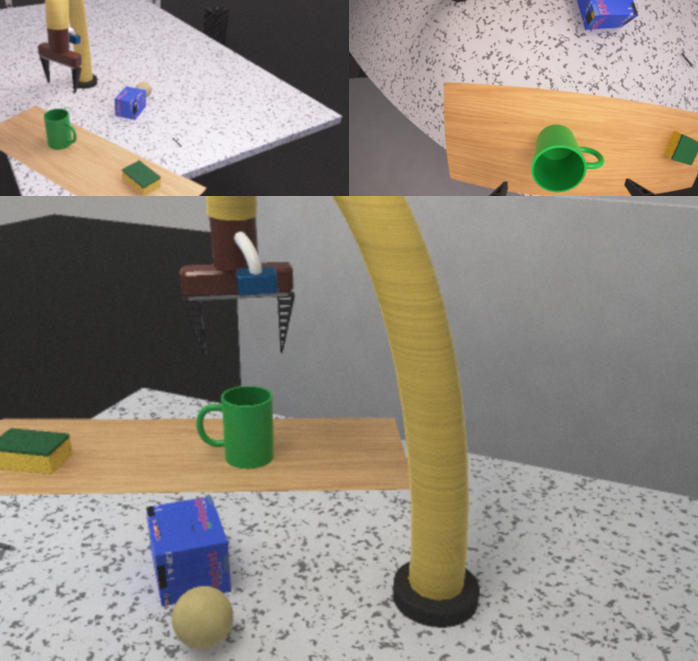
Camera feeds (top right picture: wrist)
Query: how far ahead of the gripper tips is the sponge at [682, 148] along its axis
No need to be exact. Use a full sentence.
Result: The gripper's remaining advance to be level with the sponge at [682, 148] is 13cm.
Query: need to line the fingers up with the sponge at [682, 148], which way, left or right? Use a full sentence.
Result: The lateral correction needed for the sponge at [682, 148] is to the right.
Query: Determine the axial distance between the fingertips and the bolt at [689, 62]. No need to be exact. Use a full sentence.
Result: The bolt at [689, 62] lies ahead of the gripper tips, along the gripper axis, by 15cm.
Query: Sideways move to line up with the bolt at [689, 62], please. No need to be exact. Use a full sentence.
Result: I need to move sideways to line up with the bolt at [689, 62], and the move is 30cm right.
